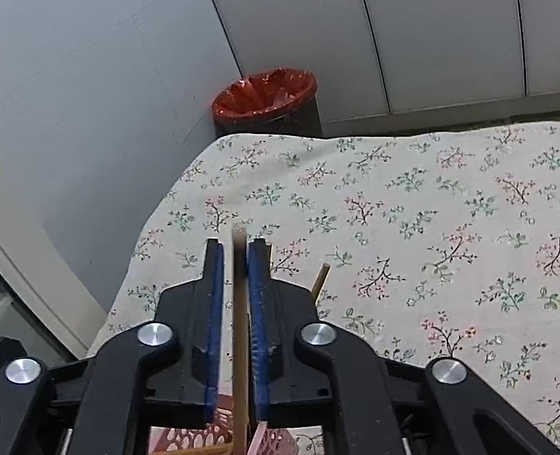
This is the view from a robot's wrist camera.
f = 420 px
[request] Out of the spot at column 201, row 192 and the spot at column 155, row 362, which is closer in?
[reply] spot at column 155, row 362
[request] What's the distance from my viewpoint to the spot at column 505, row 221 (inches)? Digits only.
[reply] 17.1
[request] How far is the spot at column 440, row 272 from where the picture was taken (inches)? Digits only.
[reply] 16.7
